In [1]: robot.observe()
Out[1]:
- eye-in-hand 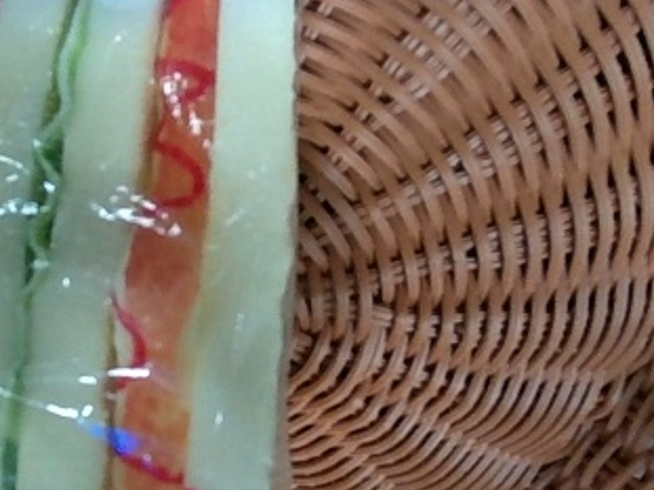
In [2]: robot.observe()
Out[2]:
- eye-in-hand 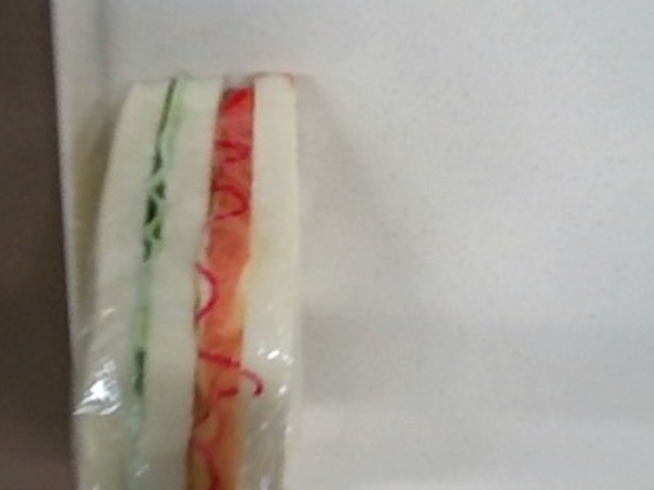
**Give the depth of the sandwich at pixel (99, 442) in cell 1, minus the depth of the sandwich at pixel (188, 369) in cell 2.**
-6.8cm

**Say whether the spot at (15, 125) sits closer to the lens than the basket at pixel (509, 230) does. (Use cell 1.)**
yes

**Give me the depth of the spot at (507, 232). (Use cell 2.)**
25.2cm

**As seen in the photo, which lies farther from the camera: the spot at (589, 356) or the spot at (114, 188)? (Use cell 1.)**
the spot at (589, 356)

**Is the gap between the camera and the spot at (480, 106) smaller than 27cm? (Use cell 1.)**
yes

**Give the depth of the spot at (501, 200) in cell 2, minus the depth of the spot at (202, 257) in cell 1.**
13.2cm

